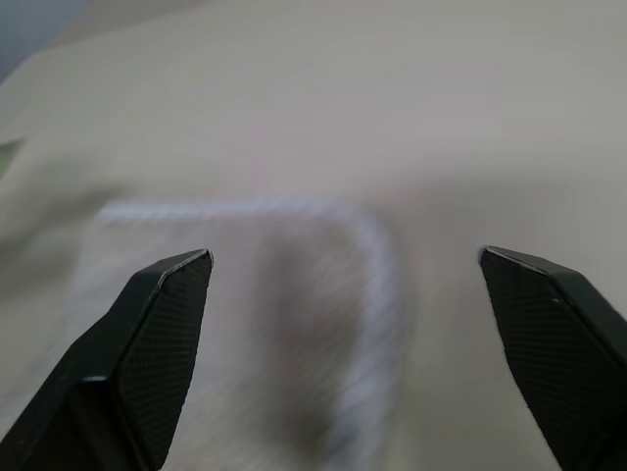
1. i need the depth for the spot at pixel 537,271
In inches, please.
3.0 inches
2. The spot at pixel 300,240 vs the spot at pixel 559,276: how much deeper into the scene is the first? In inches, please.
3.9 inches
3. What's the distance from my viewpoint to the spot at pixel 374,399? In inches, please.
4.9 inches
4. Quick one: depth of the spot at pixel 109,331? In inches, please.
2.4 inches
5. What's the depth to the spot at pixel 320,447? In inches, please.
4.9 inches
